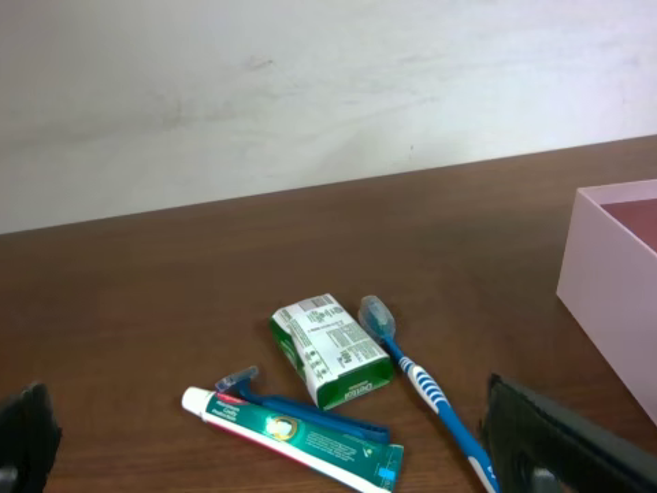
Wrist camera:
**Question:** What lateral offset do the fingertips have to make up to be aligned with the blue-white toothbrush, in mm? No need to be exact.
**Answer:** right by 78

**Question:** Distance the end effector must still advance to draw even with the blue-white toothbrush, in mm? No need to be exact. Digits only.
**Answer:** 214

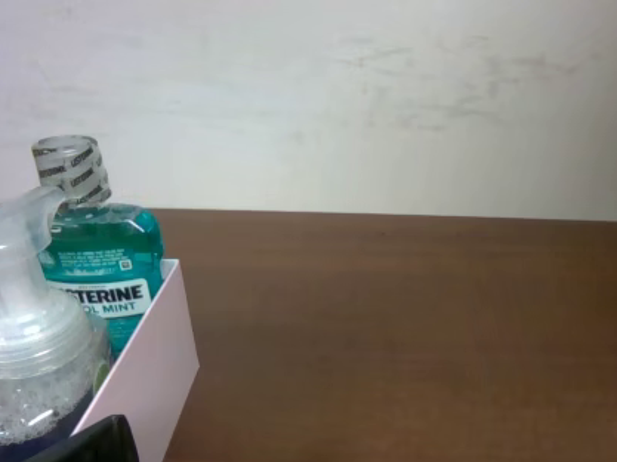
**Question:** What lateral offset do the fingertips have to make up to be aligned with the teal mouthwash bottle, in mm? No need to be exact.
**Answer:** left by 156

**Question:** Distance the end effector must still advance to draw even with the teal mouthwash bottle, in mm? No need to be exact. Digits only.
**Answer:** 183

